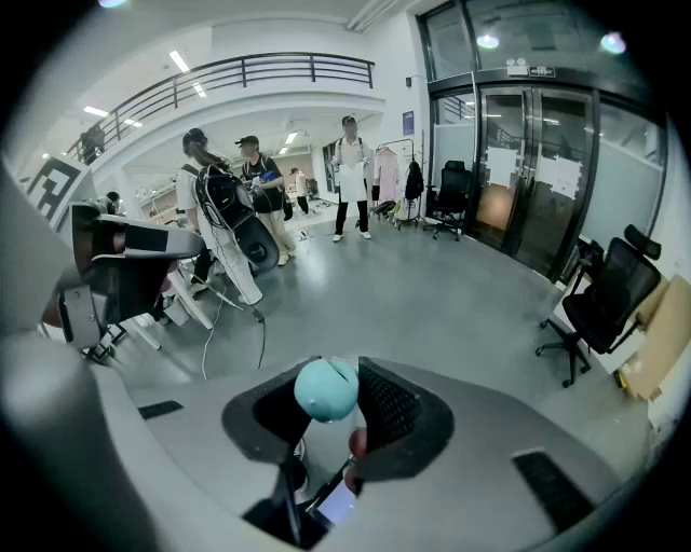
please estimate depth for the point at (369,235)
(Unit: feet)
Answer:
8.2
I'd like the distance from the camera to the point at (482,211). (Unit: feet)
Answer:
6.6
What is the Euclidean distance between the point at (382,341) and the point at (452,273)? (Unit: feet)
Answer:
3.9
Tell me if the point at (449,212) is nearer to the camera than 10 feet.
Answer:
Yes
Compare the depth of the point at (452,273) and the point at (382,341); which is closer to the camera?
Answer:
point at (382,341)
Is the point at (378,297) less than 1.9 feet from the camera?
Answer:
No
